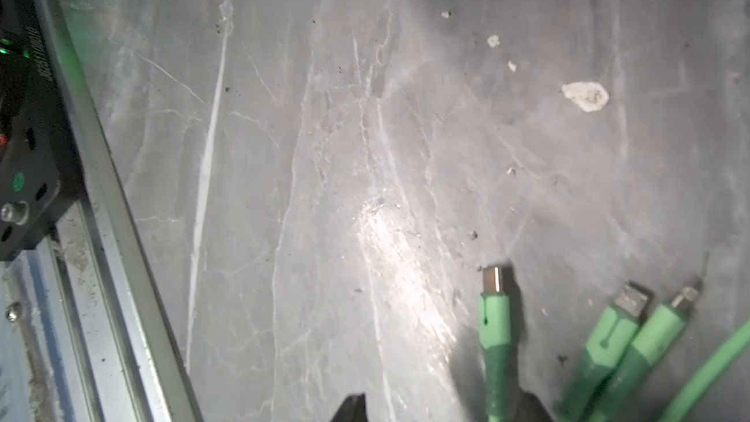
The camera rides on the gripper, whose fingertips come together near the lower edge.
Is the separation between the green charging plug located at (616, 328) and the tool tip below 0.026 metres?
no

